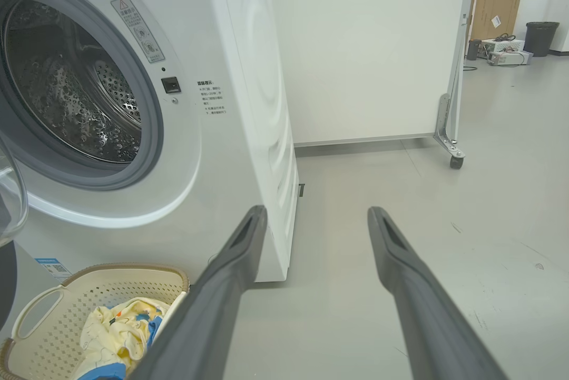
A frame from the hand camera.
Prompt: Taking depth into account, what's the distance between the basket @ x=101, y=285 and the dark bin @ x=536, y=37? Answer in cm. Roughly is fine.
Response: Roughly 357 cm

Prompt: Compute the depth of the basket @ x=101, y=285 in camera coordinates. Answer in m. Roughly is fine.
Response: Roughly 0.55 m

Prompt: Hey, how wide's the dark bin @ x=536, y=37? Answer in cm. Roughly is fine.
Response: Roughly 24 cm

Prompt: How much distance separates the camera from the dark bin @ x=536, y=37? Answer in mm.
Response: Roughly 2303 mm

